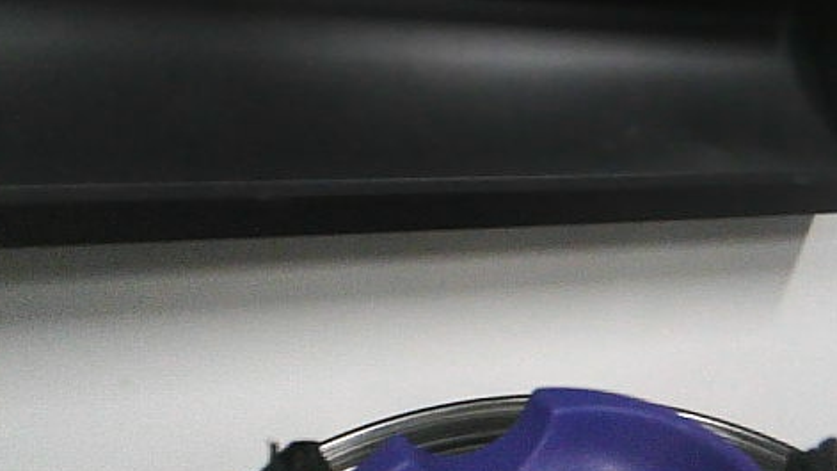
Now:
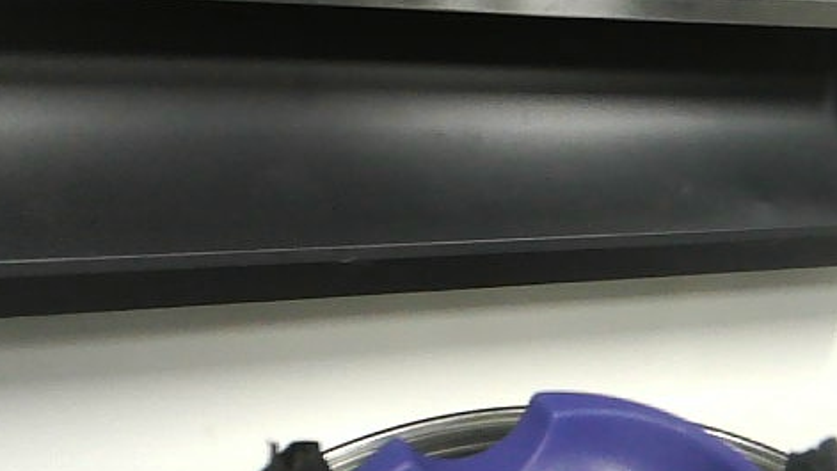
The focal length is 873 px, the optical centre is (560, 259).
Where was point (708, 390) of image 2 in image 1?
[657, 342]
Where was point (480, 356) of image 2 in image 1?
[420, 306]
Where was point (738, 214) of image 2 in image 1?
[690, 156]
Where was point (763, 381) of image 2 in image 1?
[712, 333]
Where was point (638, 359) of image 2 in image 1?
[586, 310]
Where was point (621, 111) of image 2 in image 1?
[568, 46]
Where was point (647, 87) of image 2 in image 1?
[596, 22]
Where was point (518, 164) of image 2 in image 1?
[459, 99]
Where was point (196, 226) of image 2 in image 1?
[101, 157]
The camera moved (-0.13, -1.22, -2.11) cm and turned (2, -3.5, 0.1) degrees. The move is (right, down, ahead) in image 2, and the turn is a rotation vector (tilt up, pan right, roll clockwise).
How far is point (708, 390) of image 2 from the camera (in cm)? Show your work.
Same point in image 1: (657, 342)
Lens distortion: small
Corrected for the turn = (657, 342) rotated by (-2, 3.5, -0.1) degrees = (712, 374)
Disparity in y = 374 - 390 = -16 px
Pixels from centre = 374 - 259 = 115 px
Depth = (focal length * move down - pixels from centre * move ahead) / disparity = (873 * (-1.22) - 115 * (-2.11)) / (-16) = (-1065.06 - (-242.65)) / (-16) = -822.41 / (-16) = 51.4 cm
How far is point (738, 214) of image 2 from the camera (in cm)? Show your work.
Same point in image 1: (690, 156)
Lens distortion: small
Corrected for the turn = (690, 156) rotated by (-2, 3.5, -0.1) degrees = (744, 186)
Disparity in y = 186 - 214 = -28 px
Pixels from centre = 186 - 259 = -73 px
Depth = (focal length * move down - pixels from centre * move ahead) / disparity = (873 * (-1.22) - (-73) * (-2.11)) / (-28) = (-1065.06 - 154.03) / (-28) = -1219.09 / (-28) = 43.5 cm
